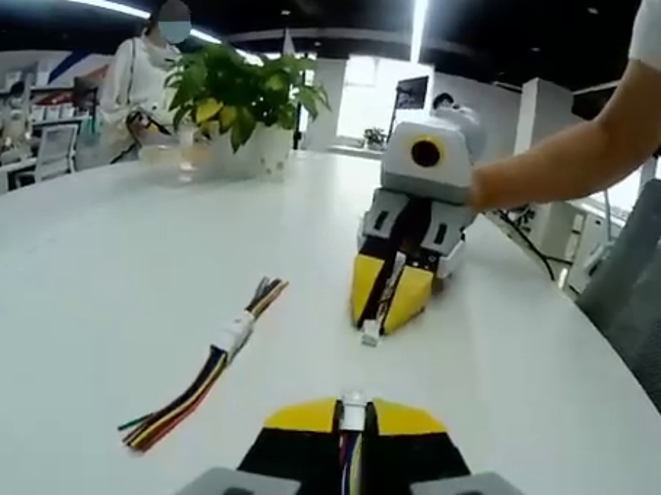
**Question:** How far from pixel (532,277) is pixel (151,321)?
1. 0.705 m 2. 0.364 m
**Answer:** 2

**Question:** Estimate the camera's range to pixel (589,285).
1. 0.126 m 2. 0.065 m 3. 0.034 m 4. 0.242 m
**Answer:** 4

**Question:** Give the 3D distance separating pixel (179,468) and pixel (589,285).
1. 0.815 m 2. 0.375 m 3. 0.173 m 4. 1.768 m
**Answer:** 2

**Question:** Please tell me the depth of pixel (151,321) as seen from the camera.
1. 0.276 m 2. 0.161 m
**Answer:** 2

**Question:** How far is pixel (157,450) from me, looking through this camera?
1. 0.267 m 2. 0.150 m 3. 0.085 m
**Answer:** 3

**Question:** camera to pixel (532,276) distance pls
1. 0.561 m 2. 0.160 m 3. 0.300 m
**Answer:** 3

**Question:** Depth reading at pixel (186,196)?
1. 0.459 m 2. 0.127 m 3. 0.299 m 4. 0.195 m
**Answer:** 1

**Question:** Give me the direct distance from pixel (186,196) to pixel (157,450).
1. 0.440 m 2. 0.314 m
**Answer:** 1

